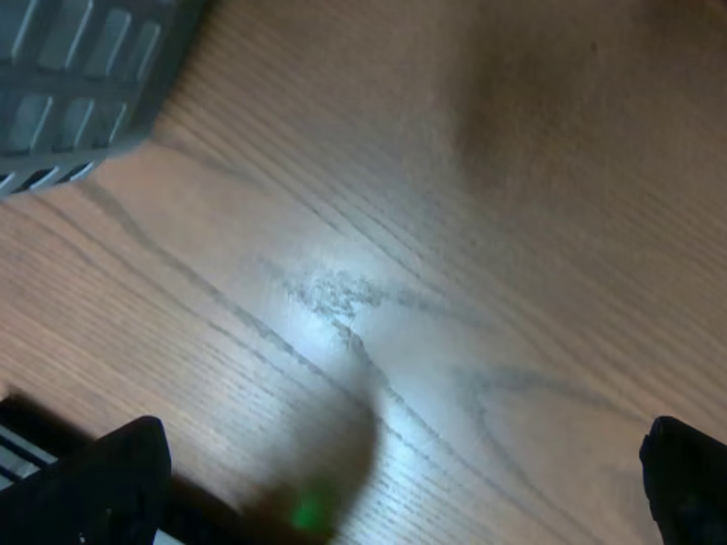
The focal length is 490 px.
farther of point column 244, row 80 and point column 314, row 467 = point column 314, row 467
distance between point column 200, row 88 and point column 244, row 80 = 2.4 centimeters
point column 200, row 88 depth from viewpoint = 25.7 centimeters
